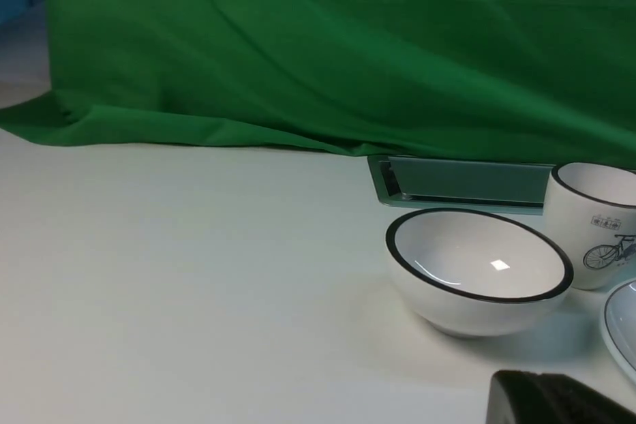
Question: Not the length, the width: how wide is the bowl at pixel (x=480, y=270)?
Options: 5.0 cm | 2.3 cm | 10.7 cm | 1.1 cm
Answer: 10.7 cm

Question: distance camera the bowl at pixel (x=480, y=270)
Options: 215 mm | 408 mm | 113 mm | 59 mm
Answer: 408 mm

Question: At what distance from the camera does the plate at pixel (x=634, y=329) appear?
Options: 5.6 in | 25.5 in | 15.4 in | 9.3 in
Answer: 15.4 in

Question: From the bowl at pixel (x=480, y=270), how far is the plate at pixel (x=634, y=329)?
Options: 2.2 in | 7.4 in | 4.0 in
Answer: 4.0 in

